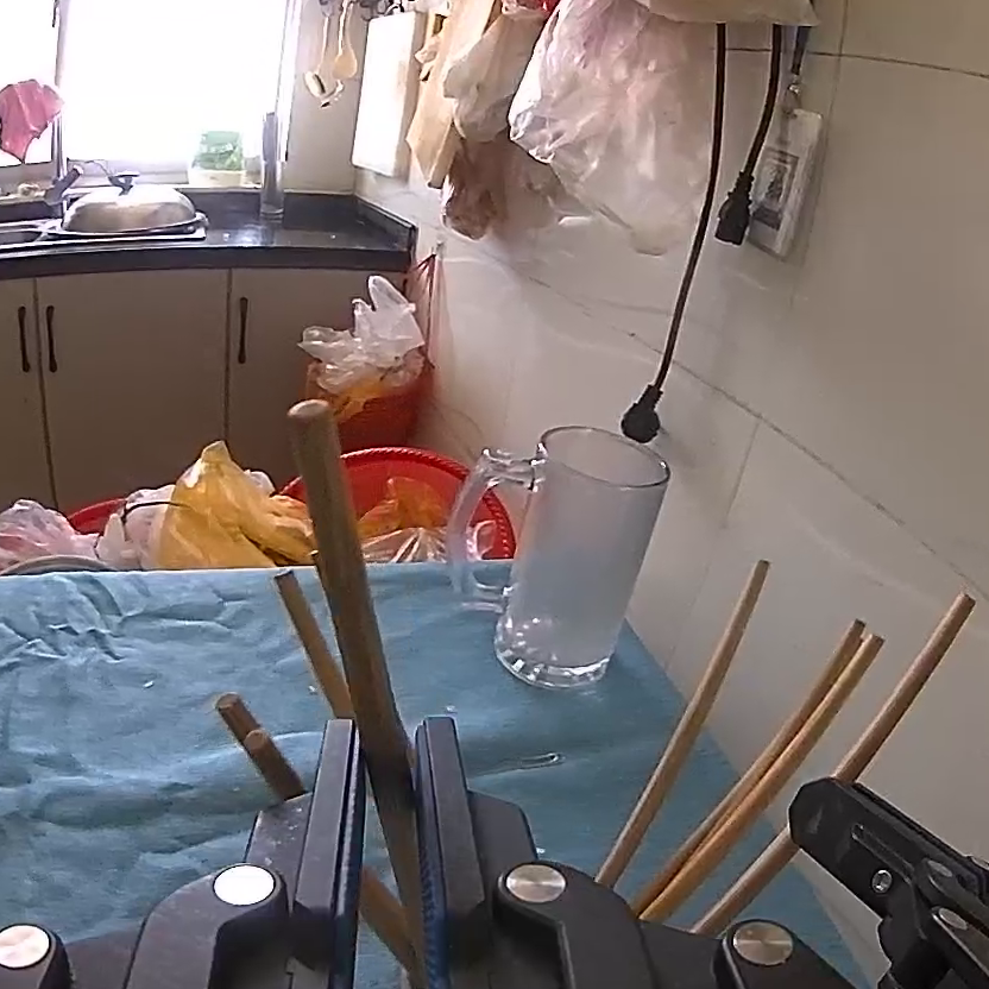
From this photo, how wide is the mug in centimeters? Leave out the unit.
12.1
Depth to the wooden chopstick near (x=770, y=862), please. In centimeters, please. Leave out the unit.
16.3
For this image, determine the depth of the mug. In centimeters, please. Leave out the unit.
39.3
